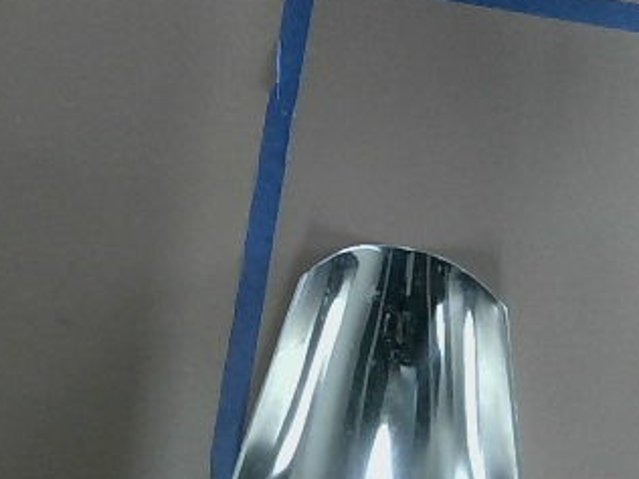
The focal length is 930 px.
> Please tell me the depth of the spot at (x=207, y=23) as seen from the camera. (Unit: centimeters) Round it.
About 32 cm.
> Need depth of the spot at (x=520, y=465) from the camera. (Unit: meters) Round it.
It's 0.34 m away.
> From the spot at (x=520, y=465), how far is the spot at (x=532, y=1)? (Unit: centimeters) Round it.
roughly 17 cm
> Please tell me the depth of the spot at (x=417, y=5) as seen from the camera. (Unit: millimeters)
326 mm.
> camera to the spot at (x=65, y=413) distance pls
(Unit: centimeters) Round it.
Somewhere near 33 cm.
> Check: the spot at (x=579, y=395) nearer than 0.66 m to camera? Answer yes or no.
yes
